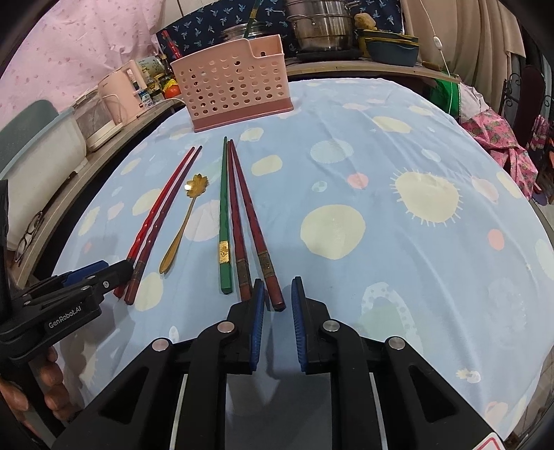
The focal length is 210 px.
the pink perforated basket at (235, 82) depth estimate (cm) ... 28
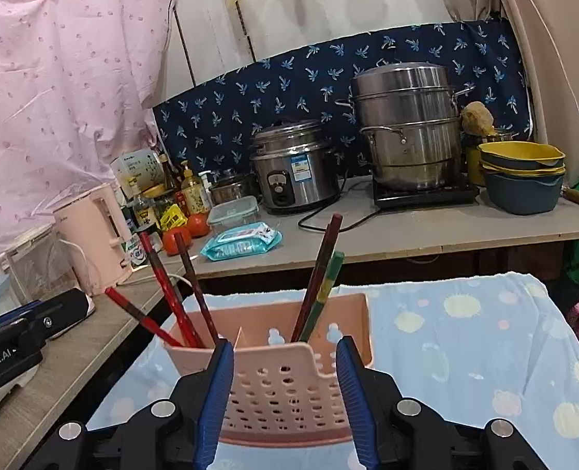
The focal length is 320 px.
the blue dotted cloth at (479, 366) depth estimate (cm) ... 32
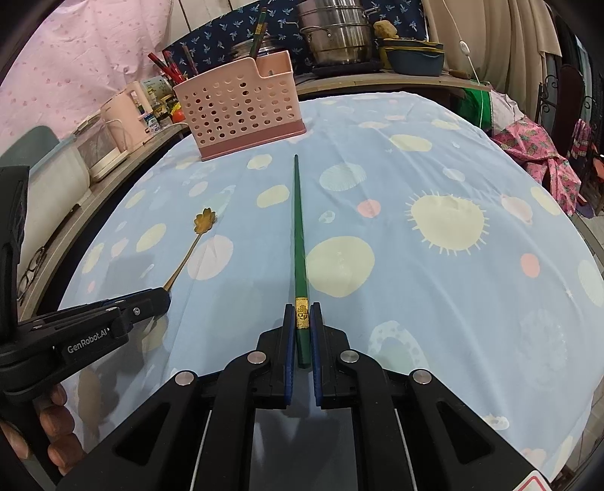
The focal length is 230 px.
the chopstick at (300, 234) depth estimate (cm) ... 17
